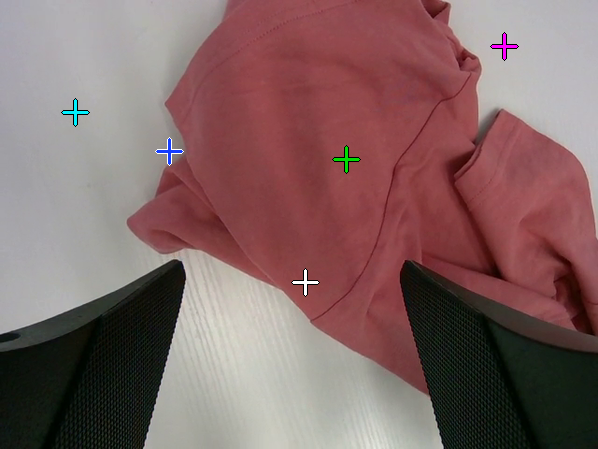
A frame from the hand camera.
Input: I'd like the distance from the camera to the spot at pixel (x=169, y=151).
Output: Depth: 25.5 cm.
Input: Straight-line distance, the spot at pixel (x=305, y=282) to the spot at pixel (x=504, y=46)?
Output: Best guess: 22.4 cm.
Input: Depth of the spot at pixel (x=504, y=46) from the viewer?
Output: Its depth is about 26.5 cm.
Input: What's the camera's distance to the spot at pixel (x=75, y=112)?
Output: Close to 24.5 cm.
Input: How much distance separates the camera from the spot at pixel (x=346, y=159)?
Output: Approximately 23.5 cm.
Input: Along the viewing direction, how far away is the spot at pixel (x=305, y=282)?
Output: Maybe 23.2 cm.
